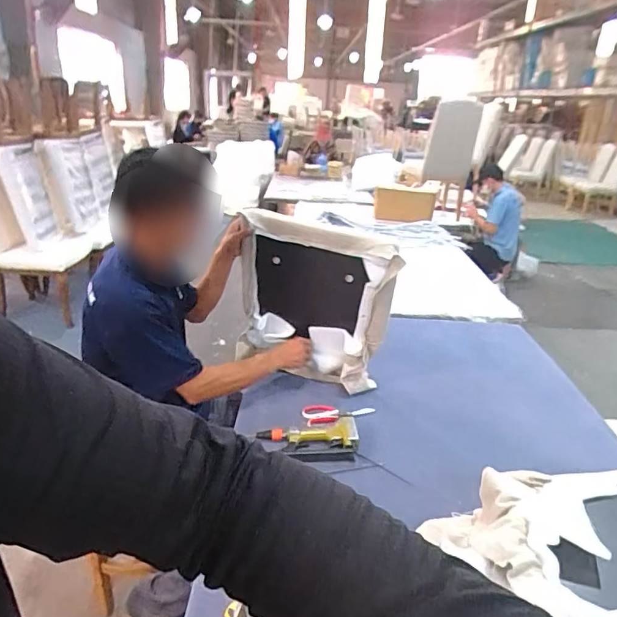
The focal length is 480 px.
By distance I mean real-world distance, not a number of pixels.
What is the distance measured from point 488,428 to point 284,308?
0.652 m

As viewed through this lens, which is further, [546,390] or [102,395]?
[546,390]

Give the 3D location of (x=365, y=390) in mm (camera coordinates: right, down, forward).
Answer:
(164, 237, 1402)

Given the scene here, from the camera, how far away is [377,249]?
120.1 centimetres

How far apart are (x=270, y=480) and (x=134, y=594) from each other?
1.405 m

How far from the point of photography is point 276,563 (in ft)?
1.050

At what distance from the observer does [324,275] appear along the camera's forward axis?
4.382ft

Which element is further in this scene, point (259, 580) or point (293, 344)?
point (293, 344)

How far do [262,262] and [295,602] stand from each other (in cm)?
114.9

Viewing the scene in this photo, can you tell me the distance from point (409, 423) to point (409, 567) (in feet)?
3.472

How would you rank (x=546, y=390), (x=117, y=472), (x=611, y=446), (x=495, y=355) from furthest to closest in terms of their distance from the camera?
(x=495, y=355) > (x=546, y=390) > (x=611, y=446) > (x=117, y=472)

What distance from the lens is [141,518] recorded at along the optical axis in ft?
0.978

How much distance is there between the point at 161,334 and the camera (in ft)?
3.740

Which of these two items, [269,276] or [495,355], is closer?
[269,276]

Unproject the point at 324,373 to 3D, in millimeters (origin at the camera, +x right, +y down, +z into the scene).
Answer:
(49, 196, 1455)

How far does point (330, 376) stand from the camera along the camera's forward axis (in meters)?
1.442

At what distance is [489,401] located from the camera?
54.61 inches

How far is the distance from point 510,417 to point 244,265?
2.832ft

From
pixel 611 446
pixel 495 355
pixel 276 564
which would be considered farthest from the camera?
pixel 495 355

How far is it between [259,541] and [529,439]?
1103mm

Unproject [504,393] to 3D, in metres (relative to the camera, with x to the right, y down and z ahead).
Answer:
(0.578, 0.251, 1.419)

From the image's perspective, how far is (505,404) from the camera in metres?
1.368

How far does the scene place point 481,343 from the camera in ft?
5.614
